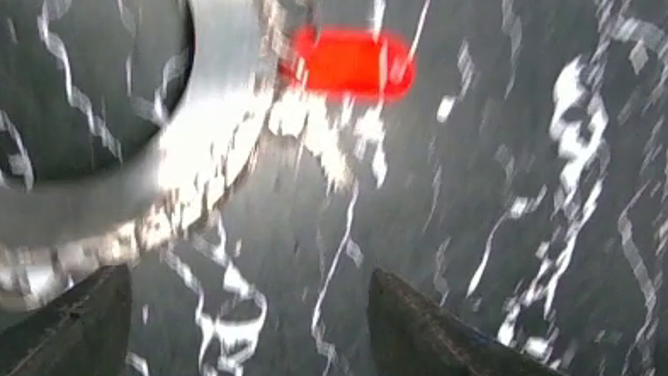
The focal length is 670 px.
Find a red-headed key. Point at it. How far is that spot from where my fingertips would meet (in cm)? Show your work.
Where the fingertips would meet: at (247, 284), depth ≈ 14.9 cm
Red-headed key: at (342, 62), depth ≈ 22.5 cm
Ahead = object depth - fingertip depth = 22.5 - 14.9 = 7.6 cm
Right of the fingertips ≈ 3.1 cm
Down from the fingertips ≈ -6.6 cm
Distance = sqrt(ahead^2 + right^2 + down^2) = sqrt(7.6^2 + 3.1^2 + (-6.6)^2) = 10.5 cm
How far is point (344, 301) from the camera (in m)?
0.257
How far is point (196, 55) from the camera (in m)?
0.210
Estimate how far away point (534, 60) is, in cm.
25.2
